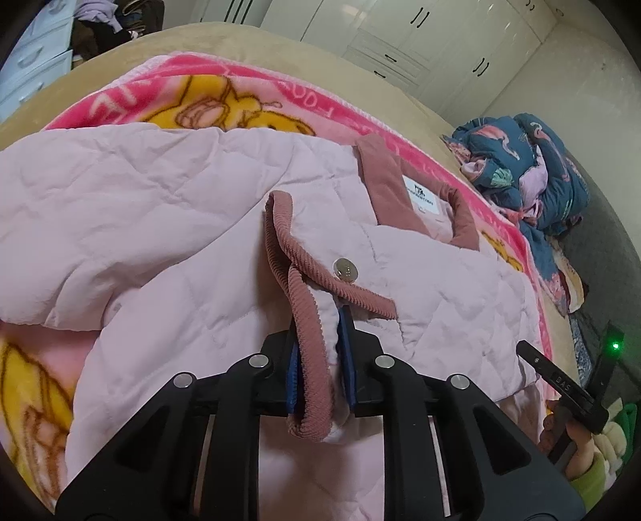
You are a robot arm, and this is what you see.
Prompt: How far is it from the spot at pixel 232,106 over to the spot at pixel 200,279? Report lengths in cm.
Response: about 27.0 cm

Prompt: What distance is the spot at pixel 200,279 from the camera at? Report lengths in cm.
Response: about 12.7 cm

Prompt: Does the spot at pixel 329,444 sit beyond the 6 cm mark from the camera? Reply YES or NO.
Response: YES

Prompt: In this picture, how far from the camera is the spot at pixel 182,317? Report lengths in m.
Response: about 0.112 m

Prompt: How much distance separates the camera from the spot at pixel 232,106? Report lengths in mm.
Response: about 278 mm

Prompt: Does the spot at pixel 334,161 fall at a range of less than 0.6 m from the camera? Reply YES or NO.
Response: YES

